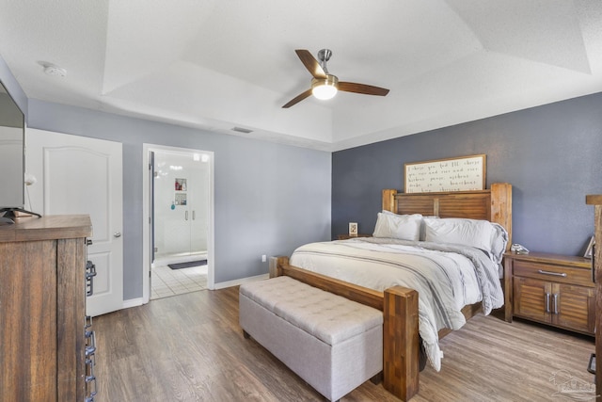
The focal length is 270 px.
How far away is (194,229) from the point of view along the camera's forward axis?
642cm

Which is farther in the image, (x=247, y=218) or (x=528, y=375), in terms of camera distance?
(x=247, y=218)

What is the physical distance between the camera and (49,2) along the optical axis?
1559 millimetres

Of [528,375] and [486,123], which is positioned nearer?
[528,375]

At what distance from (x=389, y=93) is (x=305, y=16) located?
71.3 inches

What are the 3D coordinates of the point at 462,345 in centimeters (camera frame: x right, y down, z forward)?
(147, 131, 246)

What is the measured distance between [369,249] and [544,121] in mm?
2450

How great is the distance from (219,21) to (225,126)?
1623 mm

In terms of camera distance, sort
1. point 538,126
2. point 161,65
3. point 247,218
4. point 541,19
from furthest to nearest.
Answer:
point 247,218 → point 538,126 → point 161,65 → point 541,19

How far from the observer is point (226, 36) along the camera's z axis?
2.46 meters

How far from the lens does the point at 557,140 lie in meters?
2.94

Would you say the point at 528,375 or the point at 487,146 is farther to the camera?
the point at 487,146

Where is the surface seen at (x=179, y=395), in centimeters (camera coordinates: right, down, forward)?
(-82, 132, 182)

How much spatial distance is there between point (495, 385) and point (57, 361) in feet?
8.26

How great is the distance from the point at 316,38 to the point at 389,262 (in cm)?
209

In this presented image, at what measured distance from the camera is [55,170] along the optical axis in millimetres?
2795

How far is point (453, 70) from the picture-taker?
9.53ft

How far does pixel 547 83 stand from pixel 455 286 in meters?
2.15

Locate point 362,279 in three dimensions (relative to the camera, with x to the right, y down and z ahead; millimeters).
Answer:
(518, 657, 2268)

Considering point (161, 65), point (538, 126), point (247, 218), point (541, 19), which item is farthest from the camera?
point (247, 218)

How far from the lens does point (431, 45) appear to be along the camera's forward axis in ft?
8.37

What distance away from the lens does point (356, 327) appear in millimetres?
1729

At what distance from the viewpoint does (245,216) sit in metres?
4.35
